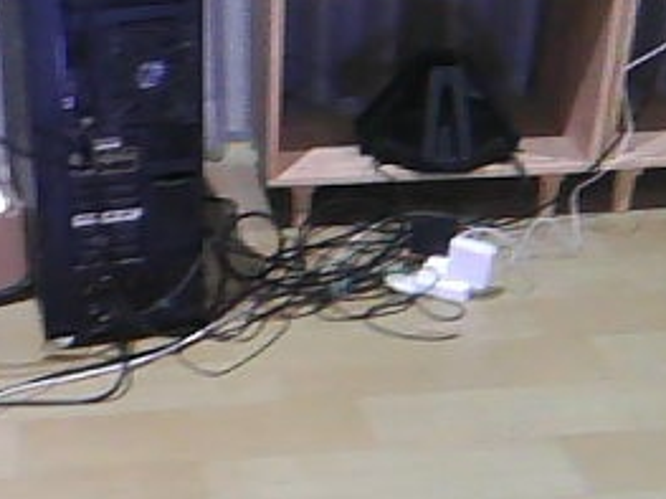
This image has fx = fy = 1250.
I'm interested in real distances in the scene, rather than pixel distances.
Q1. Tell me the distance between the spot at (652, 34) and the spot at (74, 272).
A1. They're about 49.8 in apart.

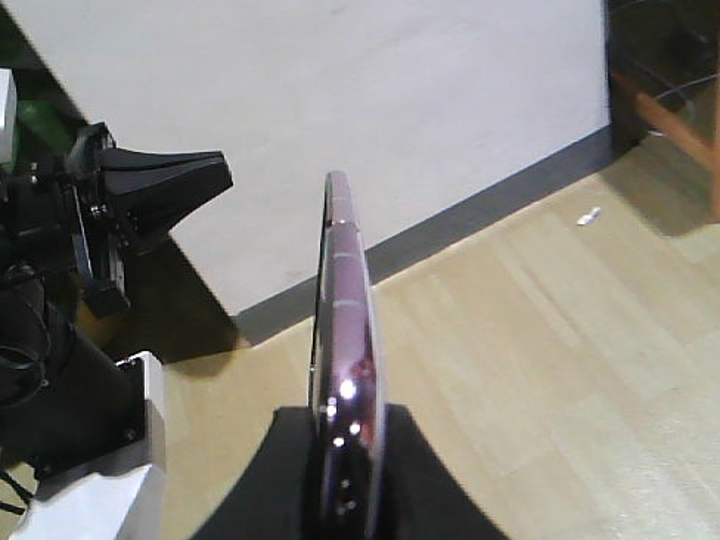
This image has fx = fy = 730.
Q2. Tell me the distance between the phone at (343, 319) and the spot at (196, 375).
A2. They're about 54.5 in apart.

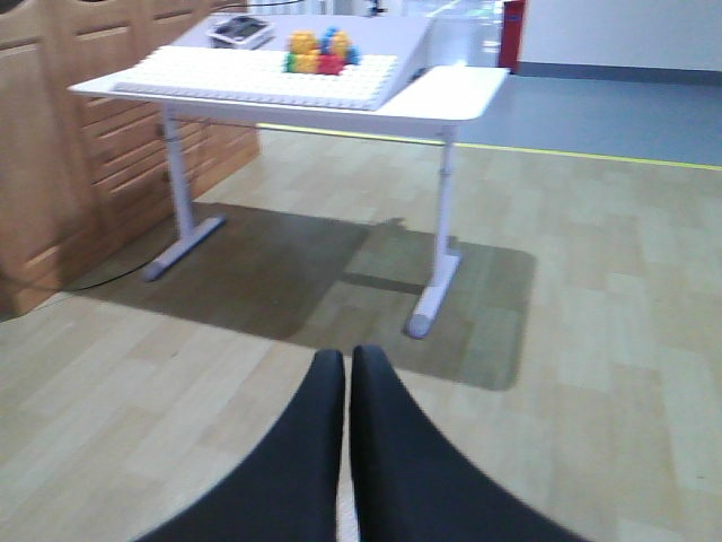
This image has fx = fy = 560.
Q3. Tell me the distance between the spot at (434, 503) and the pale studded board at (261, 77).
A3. They're about 58.4 in apart.

